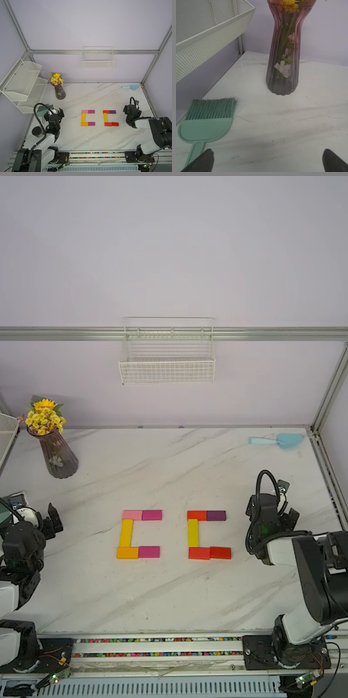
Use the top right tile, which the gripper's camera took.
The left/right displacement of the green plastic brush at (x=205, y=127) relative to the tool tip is 14.8 centimeters left.
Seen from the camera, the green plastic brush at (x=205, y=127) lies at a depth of 25.6 centimeters.
